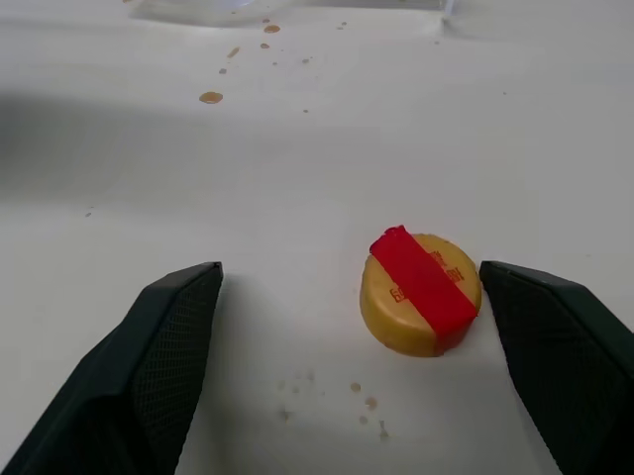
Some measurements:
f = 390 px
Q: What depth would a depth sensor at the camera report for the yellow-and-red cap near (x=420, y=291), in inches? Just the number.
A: 3.8
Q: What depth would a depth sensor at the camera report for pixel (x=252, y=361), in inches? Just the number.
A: 4.0
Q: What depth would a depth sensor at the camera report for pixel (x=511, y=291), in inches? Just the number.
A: 3.4
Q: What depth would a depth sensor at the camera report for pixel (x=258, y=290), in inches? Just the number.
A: 4.4
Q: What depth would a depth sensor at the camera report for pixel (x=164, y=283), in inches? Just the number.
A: 3.1
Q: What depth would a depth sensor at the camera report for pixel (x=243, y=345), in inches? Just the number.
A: 4.0
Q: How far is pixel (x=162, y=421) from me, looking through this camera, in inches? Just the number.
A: 2.6
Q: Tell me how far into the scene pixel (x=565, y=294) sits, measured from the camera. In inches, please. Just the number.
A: 2.8
